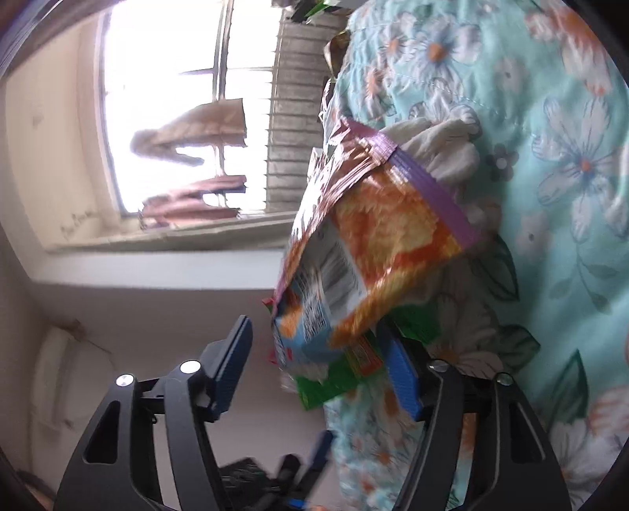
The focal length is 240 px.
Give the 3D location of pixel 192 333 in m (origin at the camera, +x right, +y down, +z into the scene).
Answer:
(-0.765, 0.465, 1.366)

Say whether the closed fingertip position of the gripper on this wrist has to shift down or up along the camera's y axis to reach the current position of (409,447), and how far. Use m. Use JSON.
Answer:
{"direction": "down", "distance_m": 0.107}

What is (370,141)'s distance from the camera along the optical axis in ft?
0.315

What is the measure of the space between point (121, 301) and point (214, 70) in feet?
6.400

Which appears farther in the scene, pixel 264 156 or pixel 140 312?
pixel 264 156

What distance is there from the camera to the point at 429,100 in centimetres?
11.8

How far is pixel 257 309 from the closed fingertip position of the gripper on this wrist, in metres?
1.233

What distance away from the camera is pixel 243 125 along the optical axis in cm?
147.2

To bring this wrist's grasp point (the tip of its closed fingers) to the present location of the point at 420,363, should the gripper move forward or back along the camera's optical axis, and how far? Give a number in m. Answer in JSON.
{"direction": "back", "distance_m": 0.053}

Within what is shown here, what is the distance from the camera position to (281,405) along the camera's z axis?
1247 millimetres

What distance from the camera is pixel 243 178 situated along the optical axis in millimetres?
2032

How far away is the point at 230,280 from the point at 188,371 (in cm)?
116.7

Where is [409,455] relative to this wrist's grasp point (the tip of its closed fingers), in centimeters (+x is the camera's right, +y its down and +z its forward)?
(7.4, 11.5, 0.1)

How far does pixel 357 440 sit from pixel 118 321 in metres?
1.684

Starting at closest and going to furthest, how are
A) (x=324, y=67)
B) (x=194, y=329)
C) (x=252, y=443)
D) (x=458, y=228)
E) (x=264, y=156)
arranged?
1. (x=458, y=228)
2. (x=252, y=443)
3. (x=194, y=329)
4. (x=324, y=67)
5. (x=264, y=156)

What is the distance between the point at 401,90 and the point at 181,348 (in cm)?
171.8

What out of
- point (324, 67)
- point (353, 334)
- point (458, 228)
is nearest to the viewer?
point (458, 228)

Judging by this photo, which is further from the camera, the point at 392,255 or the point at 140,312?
the point at 140,312

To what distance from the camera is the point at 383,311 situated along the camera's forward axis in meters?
0.081

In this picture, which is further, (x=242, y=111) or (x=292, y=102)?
(x=292, y=102)

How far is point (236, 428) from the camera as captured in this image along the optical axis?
1127 mm

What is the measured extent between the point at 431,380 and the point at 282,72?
226.2 cm

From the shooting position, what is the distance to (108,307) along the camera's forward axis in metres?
1.120

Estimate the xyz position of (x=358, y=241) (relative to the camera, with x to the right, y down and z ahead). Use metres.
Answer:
(0.017, -0.007, 0.090)

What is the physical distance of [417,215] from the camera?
7.4cm

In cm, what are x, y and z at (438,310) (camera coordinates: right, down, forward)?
(7.2, 2.9, 12.4)

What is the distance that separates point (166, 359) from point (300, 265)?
1.674 meters
